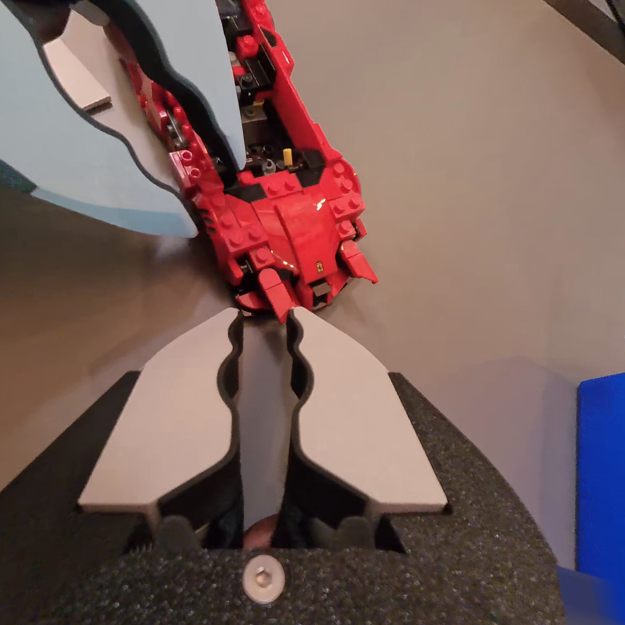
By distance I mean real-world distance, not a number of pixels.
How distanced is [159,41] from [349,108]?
0.449ft

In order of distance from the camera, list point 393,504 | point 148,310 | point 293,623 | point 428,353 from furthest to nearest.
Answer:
point 428,353 → point 148,310 → point 393,504 → point 293,623

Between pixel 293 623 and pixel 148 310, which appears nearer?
pixel 293 623

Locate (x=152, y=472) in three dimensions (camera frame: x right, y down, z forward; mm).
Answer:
(-31, 31, 63)

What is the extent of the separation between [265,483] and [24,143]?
0.128 metres

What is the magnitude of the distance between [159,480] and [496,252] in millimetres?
214

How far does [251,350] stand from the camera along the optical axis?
0.145 meters

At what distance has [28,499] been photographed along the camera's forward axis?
0.055 meters

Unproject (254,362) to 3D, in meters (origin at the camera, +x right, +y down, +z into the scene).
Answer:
(-0.025, 0.021, 0.144)

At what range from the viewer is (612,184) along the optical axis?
11.10 inches

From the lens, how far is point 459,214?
8.51 inches

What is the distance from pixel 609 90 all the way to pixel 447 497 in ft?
1.263

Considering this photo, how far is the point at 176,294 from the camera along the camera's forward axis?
0.458 ft

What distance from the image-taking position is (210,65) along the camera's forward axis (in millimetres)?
104

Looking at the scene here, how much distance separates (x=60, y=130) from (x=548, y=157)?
0.287m

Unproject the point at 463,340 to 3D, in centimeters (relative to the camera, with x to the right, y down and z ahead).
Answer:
(7.5, 1.5, 19.0)

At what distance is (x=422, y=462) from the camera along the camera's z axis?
0.238 ft

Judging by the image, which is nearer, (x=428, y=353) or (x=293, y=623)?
(x=293, y=623)

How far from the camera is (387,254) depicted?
0.188m

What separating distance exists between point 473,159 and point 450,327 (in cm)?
11.4

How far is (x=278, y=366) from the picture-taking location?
0.483ft

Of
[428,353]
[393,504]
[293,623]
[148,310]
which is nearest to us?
[293,623]
